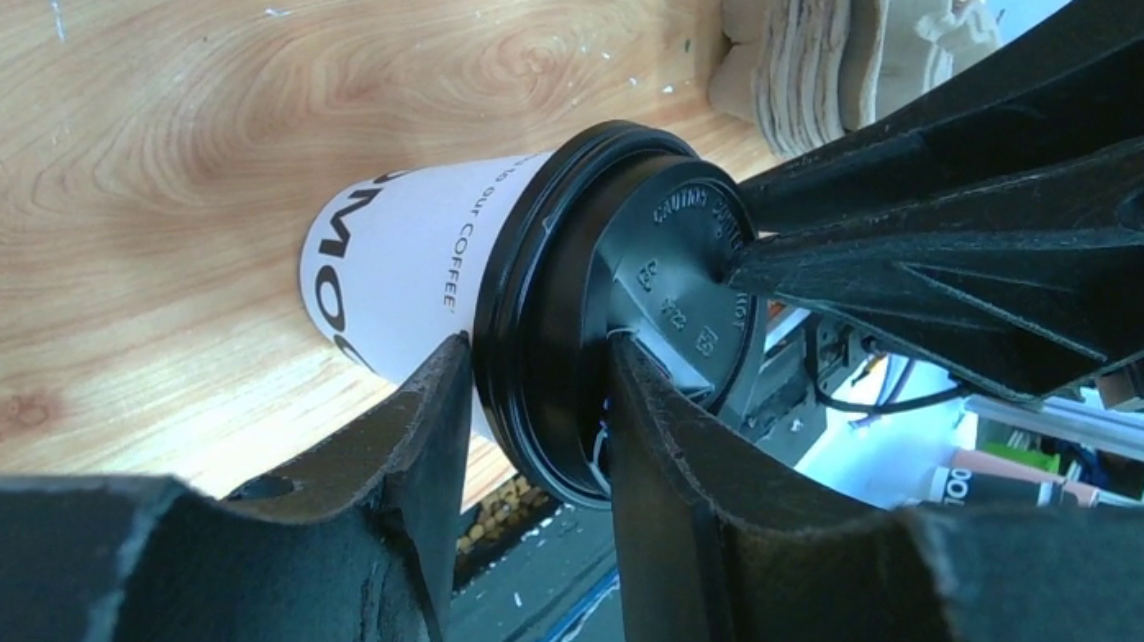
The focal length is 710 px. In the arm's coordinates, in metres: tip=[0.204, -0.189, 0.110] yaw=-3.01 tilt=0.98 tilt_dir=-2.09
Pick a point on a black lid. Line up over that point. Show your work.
Black lid: pixel (626, 228)
Where the gripper would land: (312, 276)
Error right in the picture ≈ 0.008 m
Error up in the picture ≈ 0.027 m
Picture right, in the arm's axes = (cos(yaw), sin(yaw)) = (cos(-3.01), sin(-3.01)) = (-0.991, -0.131)
Picture up, in the arm's axes = (-sin(yaw), cos(yaw)) = (0.131, -0.991)
Move = error right × picture right + error up × picture up = 0.008 × (-0.991, -0.131) + 0.027 × (0.131, -0.991) = (-0.004, -0.028) m
Goal = tip + move = (0.204, -0.189) + (-0.004, -0.028) = (0.200, -0.217) m
Distance to move = √((-0.004)² + (-0.028)²) = 0.028 m
Lined up to begin with (within 0.02 m)? 0.028 ≥ 0.02, so no
